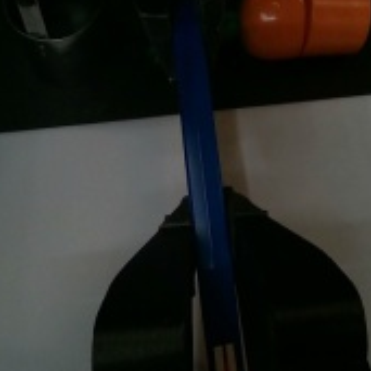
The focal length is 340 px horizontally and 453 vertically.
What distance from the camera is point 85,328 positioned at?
14.5cm

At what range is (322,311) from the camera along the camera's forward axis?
0.236 feet

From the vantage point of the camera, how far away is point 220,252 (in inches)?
4.56

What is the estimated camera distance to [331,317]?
2.81 inches

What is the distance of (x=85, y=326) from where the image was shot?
0.477ft

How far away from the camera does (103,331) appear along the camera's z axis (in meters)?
0.073

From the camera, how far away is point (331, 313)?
0.235ft
